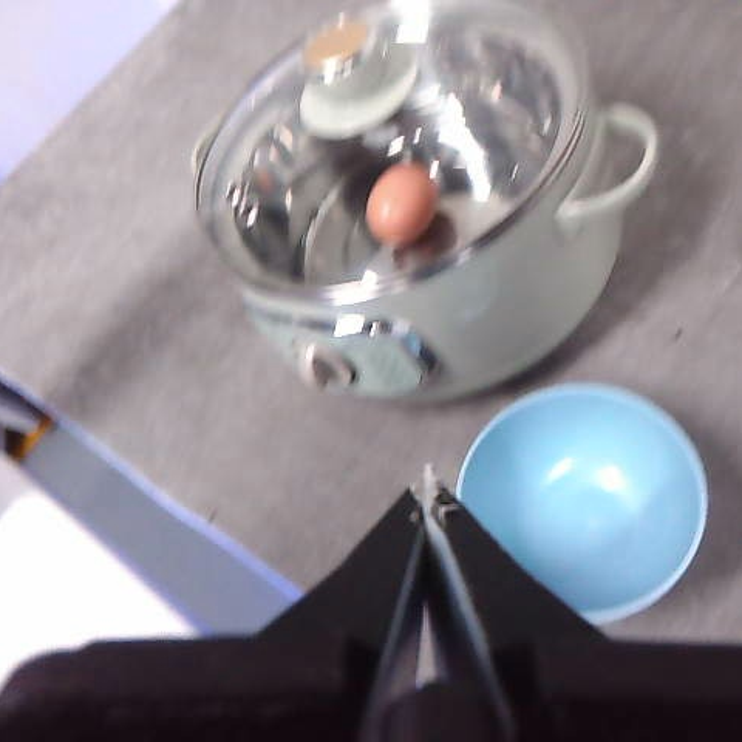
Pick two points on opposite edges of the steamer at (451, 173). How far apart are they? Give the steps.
Real span ≈ 23.2 cm
Edge pixels: (260, 330), (585, 64)
Span in pixels = √((585 - 260)² + (330 - 64)²) = 420 px
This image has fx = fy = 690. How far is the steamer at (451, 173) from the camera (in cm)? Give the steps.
Depth = focal length · real span / span in pixels = 690 · 23.2 / 420 = 38.1 cm
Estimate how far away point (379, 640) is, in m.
0.079
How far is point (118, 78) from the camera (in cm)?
83.0
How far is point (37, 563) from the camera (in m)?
0.508
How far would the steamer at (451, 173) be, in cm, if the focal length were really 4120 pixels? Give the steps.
Depth = focal length · real span / span in pixels = 4120 · 23.2 / 420 = 227.6 cm
